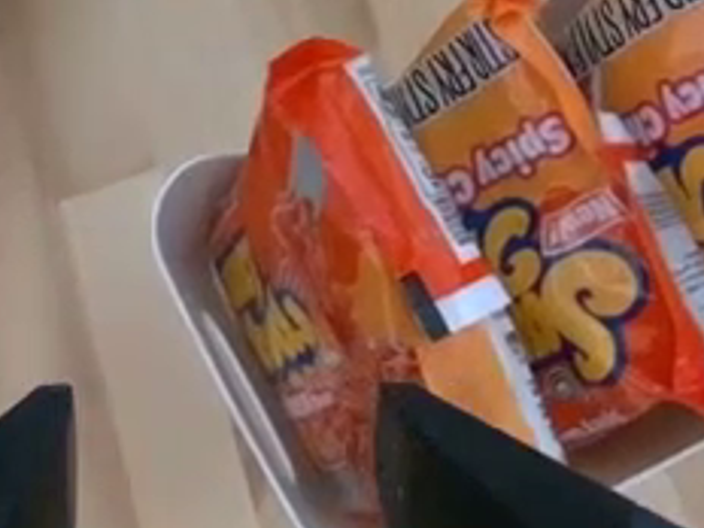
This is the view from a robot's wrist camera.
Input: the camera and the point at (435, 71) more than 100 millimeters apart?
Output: yes
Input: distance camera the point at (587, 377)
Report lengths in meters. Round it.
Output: 0.25
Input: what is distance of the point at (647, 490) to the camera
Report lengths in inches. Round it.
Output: 14
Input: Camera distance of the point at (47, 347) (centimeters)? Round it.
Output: 35
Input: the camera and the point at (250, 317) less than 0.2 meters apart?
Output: no
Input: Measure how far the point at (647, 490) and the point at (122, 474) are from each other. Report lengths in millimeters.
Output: 179
